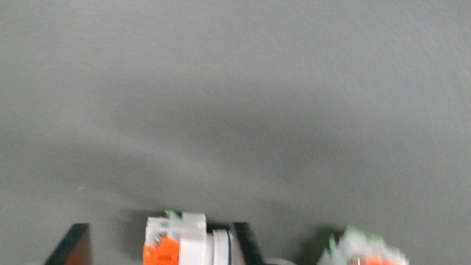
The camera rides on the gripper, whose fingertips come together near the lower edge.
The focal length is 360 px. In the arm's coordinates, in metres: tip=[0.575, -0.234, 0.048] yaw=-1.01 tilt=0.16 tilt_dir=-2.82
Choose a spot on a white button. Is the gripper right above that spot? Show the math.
White button: at (181, 255)
Going straight down, the gripper lands at: (170, 199)
Gap right in the image ≈ 0.008 m
Gap up in the image ≈ -0.019 m
Image right, in the arm's axes = (cos(yaw), sin(yaw)) = (cos(-1.01), sin(-1.01)) = (0.532, -0.847)
Image up, in the arm's axes = (-sin(yaw), cos(yaw)) = (0.847, 0.532)
Move = gap right × image right + gap up × image up = 0.008 × (0.532, -0.847) + (-0.019) × (0.847, 0.532) = (-0.012, -0.017) m
Goal = tip + move = (0.575, -0.234) + (-0.012, -0.017) = (0.563, -0.251) m
Distance to move = √((-0.012)² + (-0.017)²) = 0.021 m
Lined up (within 0.02 m)? 0.021 ≥ 0.02, so no
